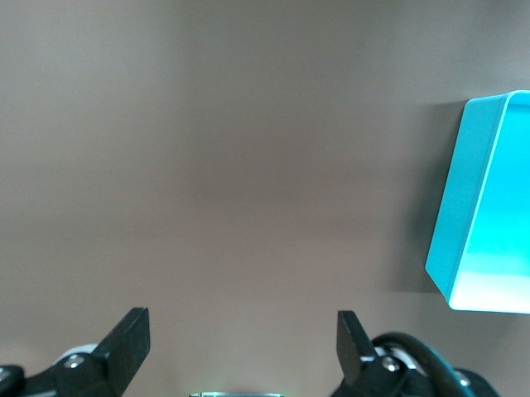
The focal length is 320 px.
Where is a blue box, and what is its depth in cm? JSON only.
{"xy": [477, 265], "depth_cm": 57.7}
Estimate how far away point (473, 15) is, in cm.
45.5
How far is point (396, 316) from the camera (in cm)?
60.5
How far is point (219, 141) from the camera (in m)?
0.504
